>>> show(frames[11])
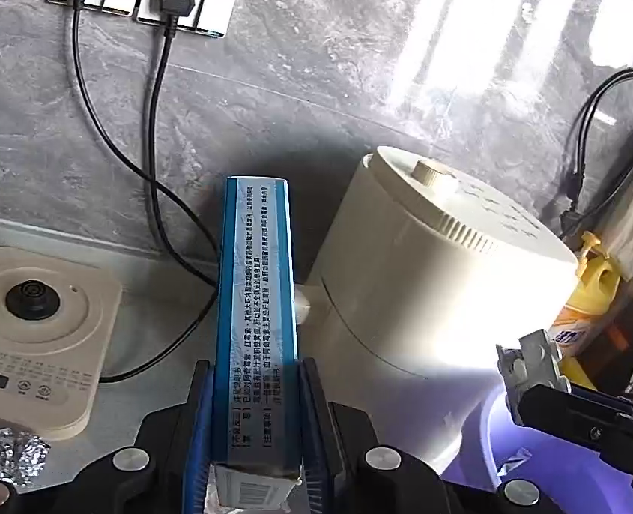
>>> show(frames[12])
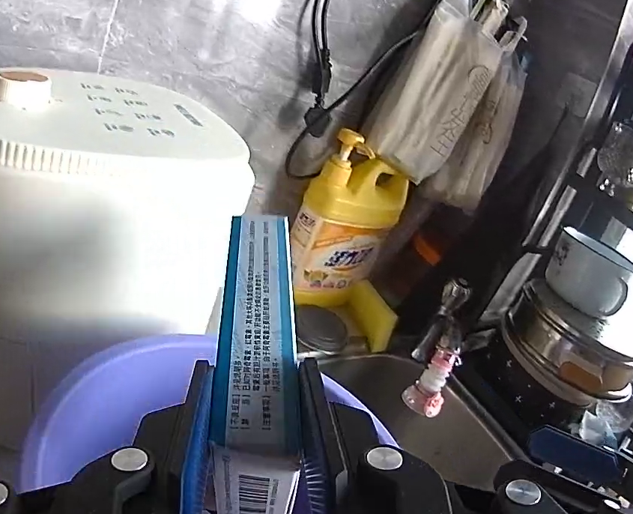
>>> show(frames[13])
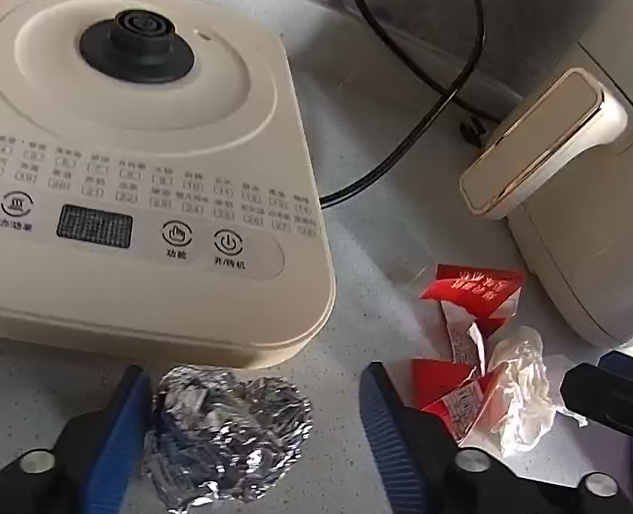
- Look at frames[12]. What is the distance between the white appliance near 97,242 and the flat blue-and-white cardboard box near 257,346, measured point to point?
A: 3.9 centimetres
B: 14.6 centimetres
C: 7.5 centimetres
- B
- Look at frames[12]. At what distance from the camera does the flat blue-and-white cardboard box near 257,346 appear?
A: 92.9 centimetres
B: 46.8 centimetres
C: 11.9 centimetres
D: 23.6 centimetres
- C
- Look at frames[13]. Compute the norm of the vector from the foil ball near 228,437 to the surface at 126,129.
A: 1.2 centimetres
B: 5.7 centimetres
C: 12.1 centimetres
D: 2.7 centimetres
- C
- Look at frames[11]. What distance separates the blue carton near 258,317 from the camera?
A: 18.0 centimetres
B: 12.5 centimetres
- B
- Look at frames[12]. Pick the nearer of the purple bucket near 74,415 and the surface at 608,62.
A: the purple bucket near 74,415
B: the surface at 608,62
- A
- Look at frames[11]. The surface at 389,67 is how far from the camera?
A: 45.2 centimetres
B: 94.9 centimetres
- A
